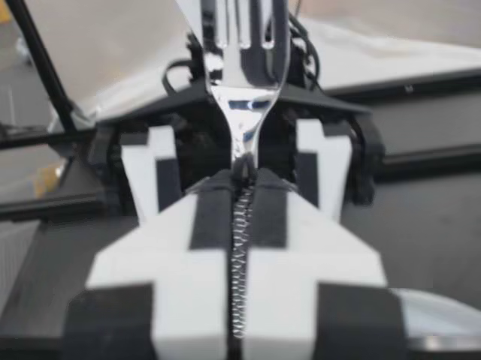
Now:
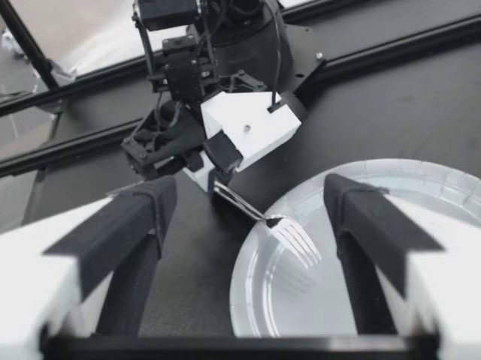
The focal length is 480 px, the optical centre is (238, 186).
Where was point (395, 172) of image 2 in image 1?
[430, 307]
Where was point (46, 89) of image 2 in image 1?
[62, 130]
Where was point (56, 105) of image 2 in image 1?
[70, 148]
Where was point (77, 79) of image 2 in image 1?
[96, 124]
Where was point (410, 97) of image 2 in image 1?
[449, 216]
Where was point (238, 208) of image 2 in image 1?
hidden
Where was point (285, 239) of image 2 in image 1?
out of view
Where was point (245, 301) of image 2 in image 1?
out of view
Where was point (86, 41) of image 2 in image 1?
[111, 85]
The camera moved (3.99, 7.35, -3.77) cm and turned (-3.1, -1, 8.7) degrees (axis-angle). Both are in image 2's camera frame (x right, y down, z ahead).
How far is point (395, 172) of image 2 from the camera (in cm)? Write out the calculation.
In image 1: (430, 307)
Lens distortion: small
Corrected for the turn = (430, 307) rotated by (3.1, 1, -8.7) degrees = (452, 250)
Shift in y = 250 - 172 = 78 px
Pixels from centre = 250 - 186 = 64 px
Depth = (focal length · move down - pixels from centre · move ahead) / shift = (480 · 7.35 - 64 · (-3.77)) / 78 = (3528 - (-241.28)) / 78 = 3769.28 / 78 = 48.3 cm
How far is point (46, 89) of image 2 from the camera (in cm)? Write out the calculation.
In image 1: (62, 130)
Lens distortion: small
Corrected for the turn = (62, 130) rotated by (3.1, 1, -8.7) degrees = (62, 131)
Shift in y = 131 - 89 = 42 px
Pixels from centre = 131 - 186 = -55 px
Depth = (focal length · move down - pixels from centre · move ahead) / shift = (480 · 7.35 - (-55) · (-3.77)) / 42 = (3528 - 207.35) / 42 = 3320.65 / 42 = 79.1 cm
